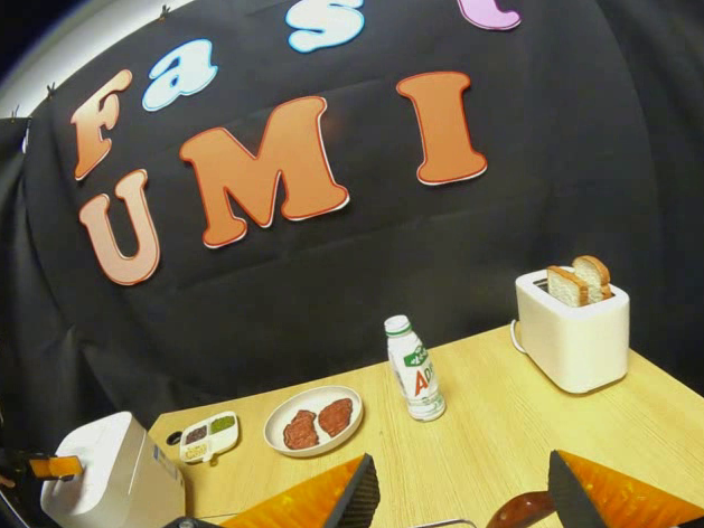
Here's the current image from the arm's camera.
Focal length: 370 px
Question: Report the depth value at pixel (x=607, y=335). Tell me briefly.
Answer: Roughly 14.6 inches.

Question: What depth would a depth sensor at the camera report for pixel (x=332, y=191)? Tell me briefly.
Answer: 31.0 inches, roughly.

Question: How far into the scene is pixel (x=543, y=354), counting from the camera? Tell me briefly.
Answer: Looks like 18.9 inches.

